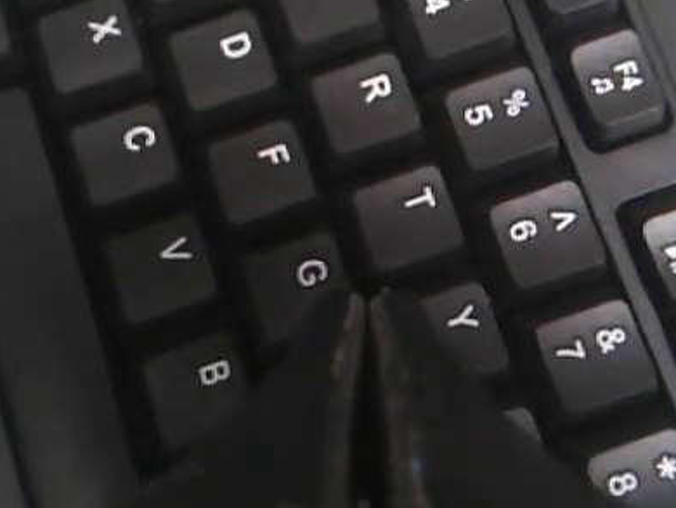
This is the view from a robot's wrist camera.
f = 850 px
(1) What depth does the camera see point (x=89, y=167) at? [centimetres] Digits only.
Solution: 13.3
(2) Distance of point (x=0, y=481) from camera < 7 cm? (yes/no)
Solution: No.
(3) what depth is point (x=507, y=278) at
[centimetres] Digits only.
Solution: 12.9
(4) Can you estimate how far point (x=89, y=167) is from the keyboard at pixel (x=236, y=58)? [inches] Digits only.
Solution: 1.1
